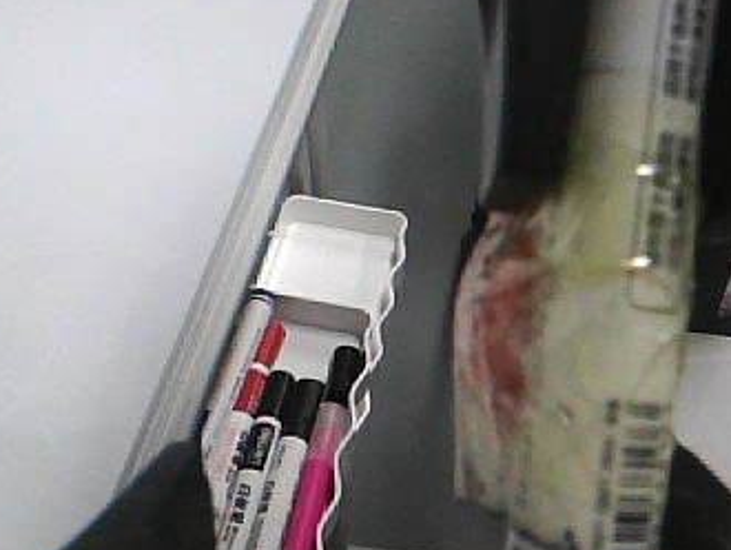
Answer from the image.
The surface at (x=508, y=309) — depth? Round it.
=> 4 in.
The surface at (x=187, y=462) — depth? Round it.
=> 5 in.
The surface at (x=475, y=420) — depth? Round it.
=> 4 in.
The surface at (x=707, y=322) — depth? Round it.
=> 21 in.
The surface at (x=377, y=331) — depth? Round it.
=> 24 in.
